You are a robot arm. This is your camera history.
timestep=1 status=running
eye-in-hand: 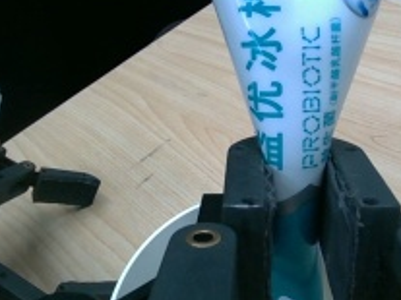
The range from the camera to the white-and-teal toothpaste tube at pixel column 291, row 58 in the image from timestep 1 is 8.1 centimeters.
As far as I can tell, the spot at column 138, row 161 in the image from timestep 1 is 32.9 centimeters from the camera.
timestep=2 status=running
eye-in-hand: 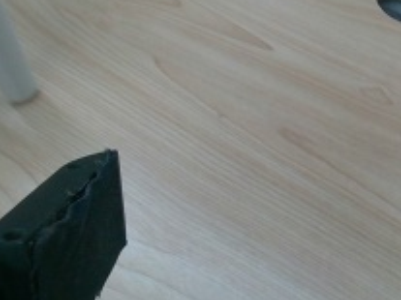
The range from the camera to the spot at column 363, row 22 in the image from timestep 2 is 28.4 centimeters.
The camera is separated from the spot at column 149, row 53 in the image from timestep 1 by 45.4 centimeters.
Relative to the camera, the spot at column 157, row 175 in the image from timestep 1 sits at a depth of 31.1 centimeters.
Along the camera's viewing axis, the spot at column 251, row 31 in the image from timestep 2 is 27.8 centimeters out.
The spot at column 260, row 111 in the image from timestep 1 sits 8.8 centimeters from the camera.
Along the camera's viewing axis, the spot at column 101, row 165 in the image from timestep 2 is 9.1 centimeters out.
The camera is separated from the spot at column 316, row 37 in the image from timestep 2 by 27.6 centimeters.
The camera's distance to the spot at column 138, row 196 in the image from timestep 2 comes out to 22.0 centimeters.
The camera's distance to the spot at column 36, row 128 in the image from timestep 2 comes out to 24.1 centimeters.
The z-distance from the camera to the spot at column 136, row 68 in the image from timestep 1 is 43.6 centimeters.
